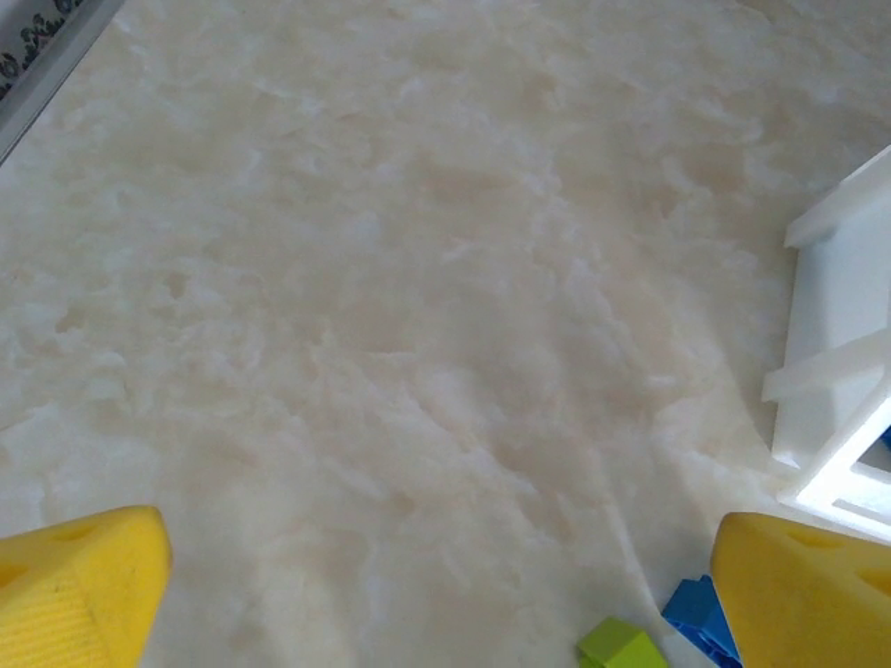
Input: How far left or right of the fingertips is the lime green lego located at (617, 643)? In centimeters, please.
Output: Probably 6.7 centimeters to the right.
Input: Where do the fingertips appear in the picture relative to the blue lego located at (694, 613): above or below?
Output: In the picture, the fingertips are above the blue lego located at (694, 613).
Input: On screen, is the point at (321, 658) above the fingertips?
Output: Nope.
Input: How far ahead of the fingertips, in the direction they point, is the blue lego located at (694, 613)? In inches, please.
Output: The blue lego located at (694, 613): 3.0 inches.
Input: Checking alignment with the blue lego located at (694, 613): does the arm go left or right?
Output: Looks like right.
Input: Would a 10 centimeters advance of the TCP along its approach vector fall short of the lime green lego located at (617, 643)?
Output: nope
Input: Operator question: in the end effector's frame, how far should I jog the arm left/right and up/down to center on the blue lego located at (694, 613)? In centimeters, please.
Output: It's 10.0 centimeters to the right and 11.8 centimeters down.
